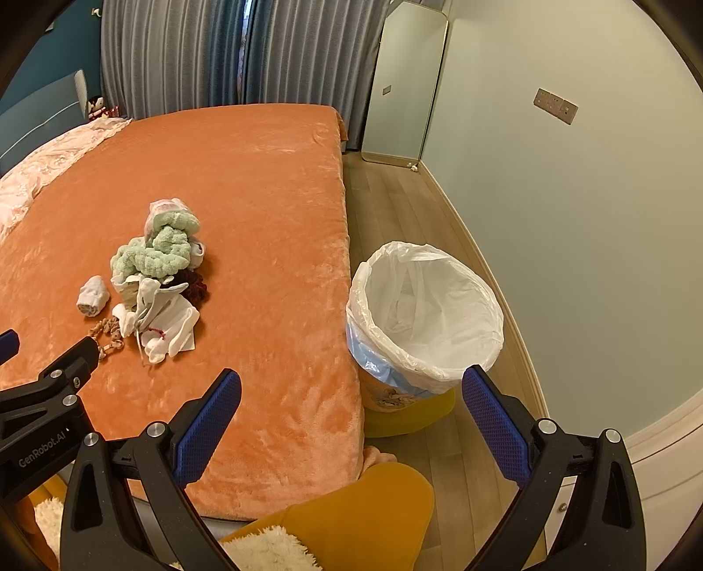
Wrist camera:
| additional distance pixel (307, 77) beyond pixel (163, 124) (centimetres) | 51 |
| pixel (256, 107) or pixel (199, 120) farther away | pixel (256, 107) |
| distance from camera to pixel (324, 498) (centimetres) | 23 |
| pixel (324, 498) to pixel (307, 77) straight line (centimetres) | 220 |
